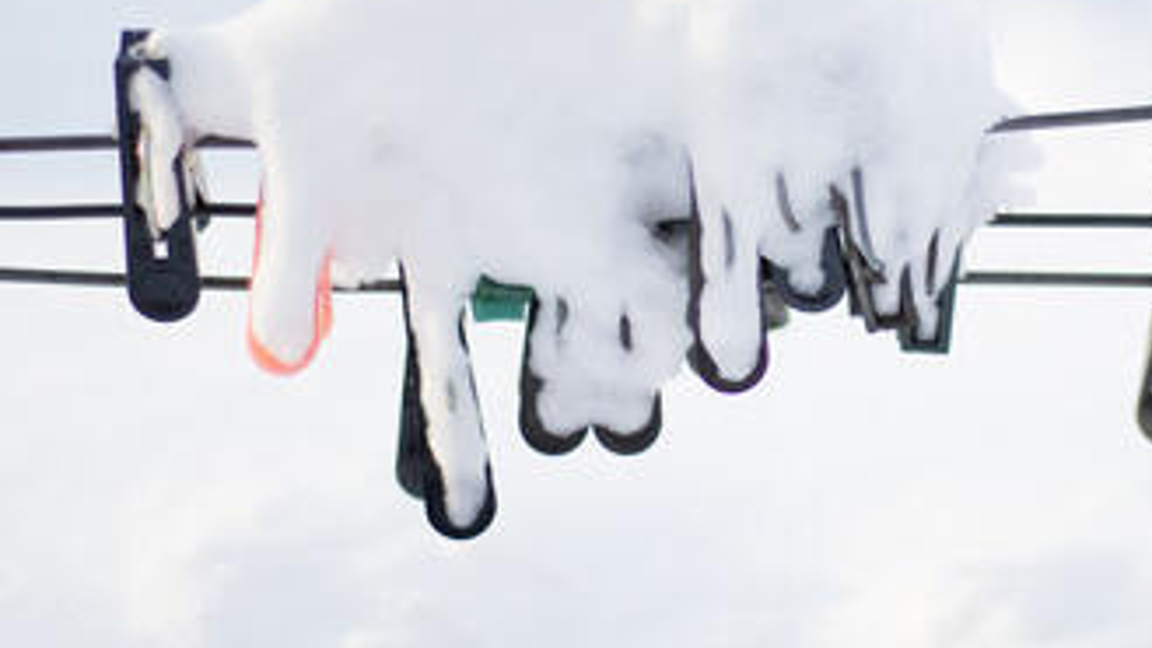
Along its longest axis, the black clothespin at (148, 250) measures 76 mm.
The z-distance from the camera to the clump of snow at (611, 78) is 669 mm.
